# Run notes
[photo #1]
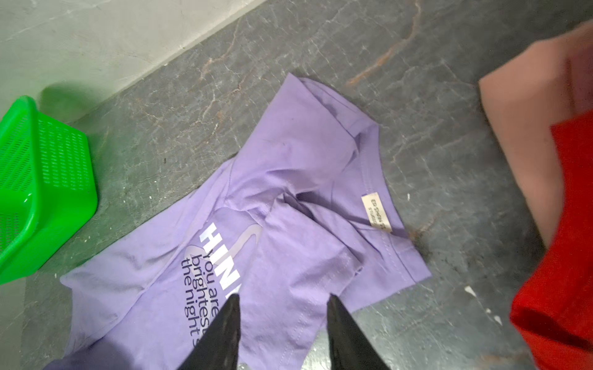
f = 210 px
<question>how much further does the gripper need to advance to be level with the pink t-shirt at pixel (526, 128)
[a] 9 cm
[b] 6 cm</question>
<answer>a</answer>
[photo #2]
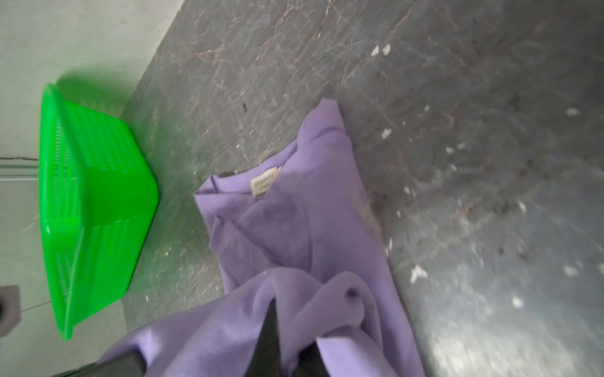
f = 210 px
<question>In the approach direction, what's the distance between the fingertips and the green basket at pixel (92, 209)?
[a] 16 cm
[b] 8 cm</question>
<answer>a</answer>
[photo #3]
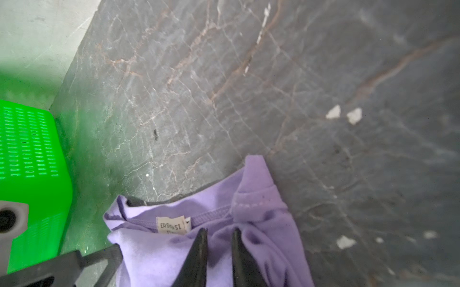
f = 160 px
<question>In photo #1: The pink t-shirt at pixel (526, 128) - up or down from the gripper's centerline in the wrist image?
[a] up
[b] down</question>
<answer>a</answer>
